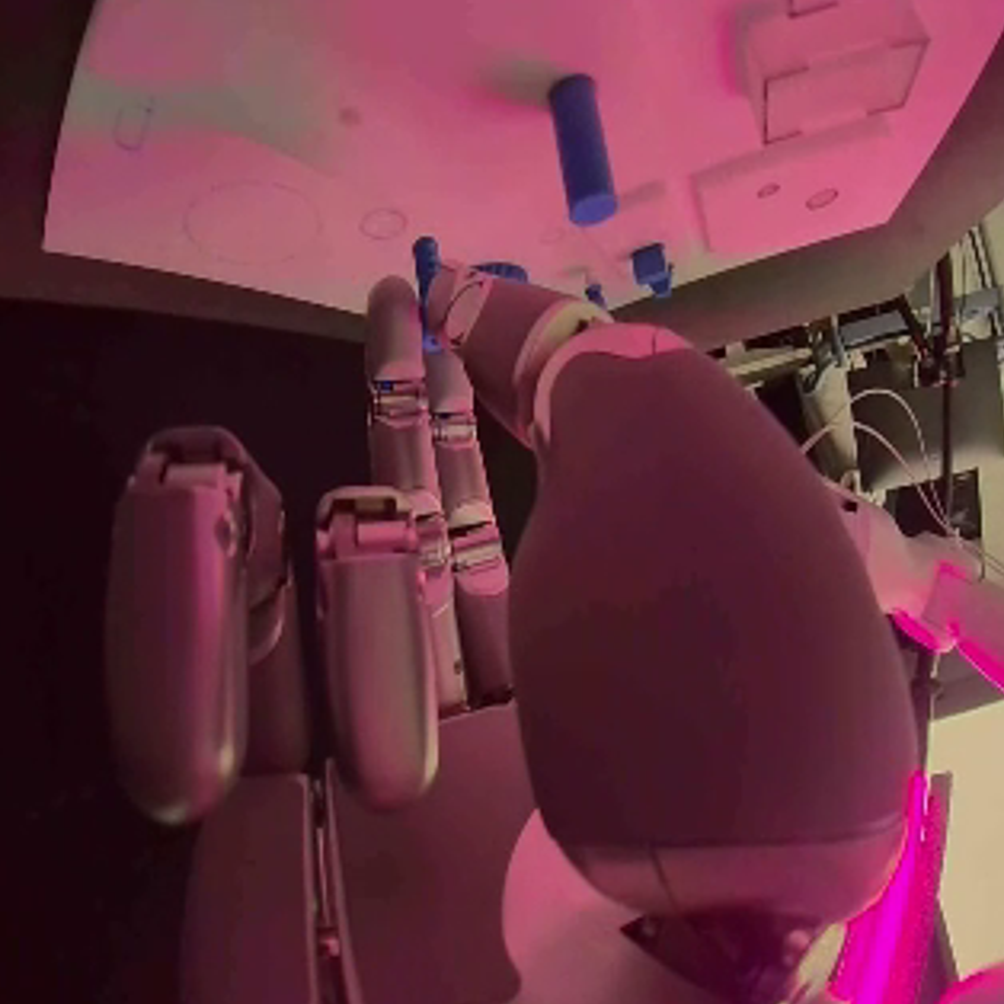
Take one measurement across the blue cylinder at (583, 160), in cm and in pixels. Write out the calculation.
True size ≈ 4.3 cm
Opposite edges: (569, 79), (595, 221)
Size in the image = √((595 − 569)² + (221 − 79)²) = 144 px
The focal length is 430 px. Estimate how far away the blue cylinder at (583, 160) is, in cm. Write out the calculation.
Depth = focal length × true size / size in the image = 430 × 4.3 / 144 = 12.8 cm
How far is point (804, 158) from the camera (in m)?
0.18
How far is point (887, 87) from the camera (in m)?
0.11
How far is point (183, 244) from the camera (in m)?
0.15
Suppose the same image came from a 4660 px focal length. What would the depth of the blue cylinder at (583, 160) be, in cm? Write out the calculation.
Depth = focal length × true size / size in the image = 4660 × 4.3 / 144 = 139.2 cm
